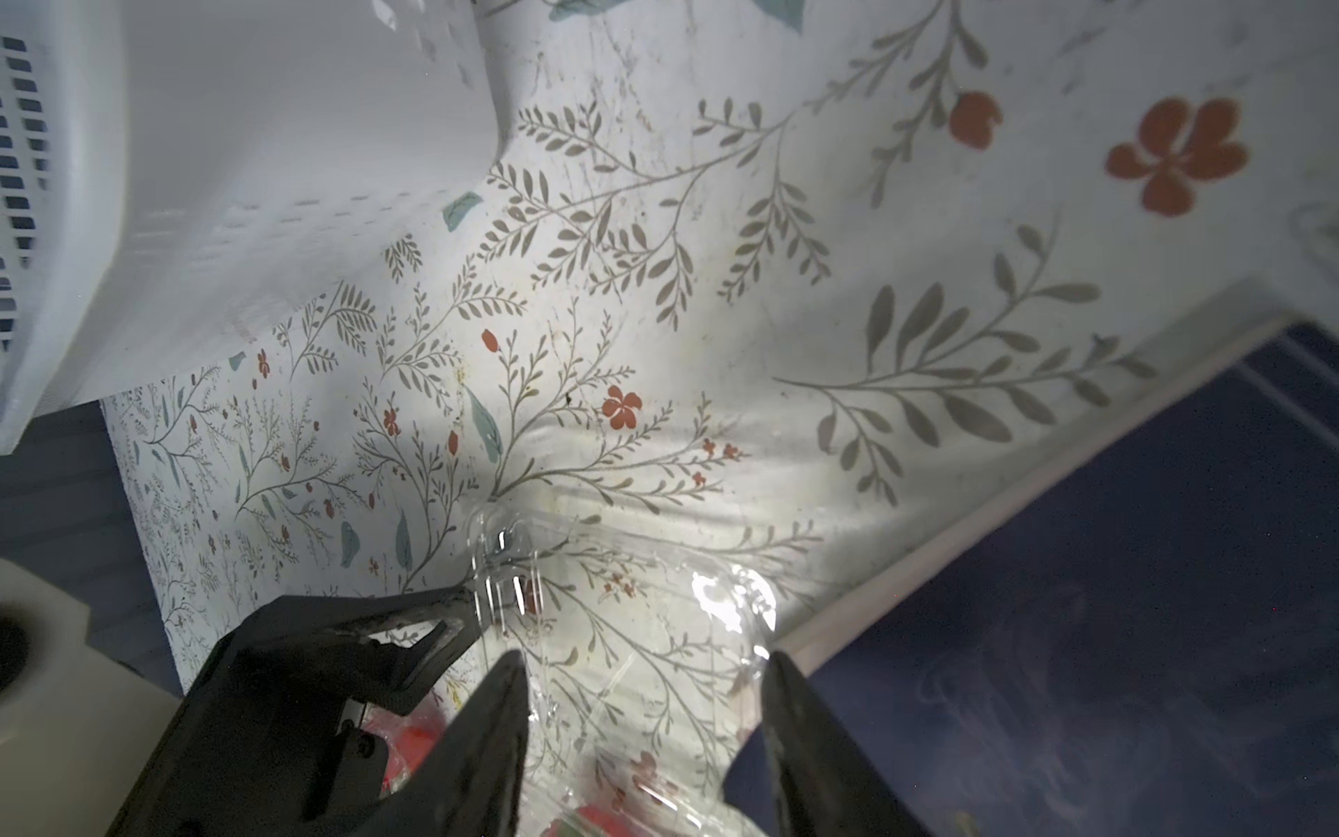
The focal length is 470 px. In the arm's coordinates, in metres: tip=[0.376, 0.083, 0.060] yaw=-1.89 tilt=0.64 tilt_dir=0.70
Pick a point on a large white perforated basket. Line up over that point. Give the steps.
Large white perforated basket: at (230, 144)
Where the gripper would land: (745, 572)
Offset right in the image ≈ -0.071 m
Offset up in the image ≈ 0.097 m
Image right, in the arm's axes = (cos(yaw), sin(yaw)) = (cos(-1.89), sin(-1.89)) = (-0.314, -0.949)
Image up, in the arm's axes = (-sin(yaw), cos(yaw)) = (0.949, -0.314)
Move = offset right * image right + offset up * image up = -0.071 * (-0.314, -0.949) + 0.097 * (0.949, -0.314) = (0.114, 0.037) m
New position = tip + move = (0.376, 0.083) + (0.114, 0.037) = (0.490, 0.120) m
Distance to move = sqrt(0.114^2 + 0.037^2) = 0.120 m
Already lined up (within 0.02 m)? 0.120 >= 0.02, so no
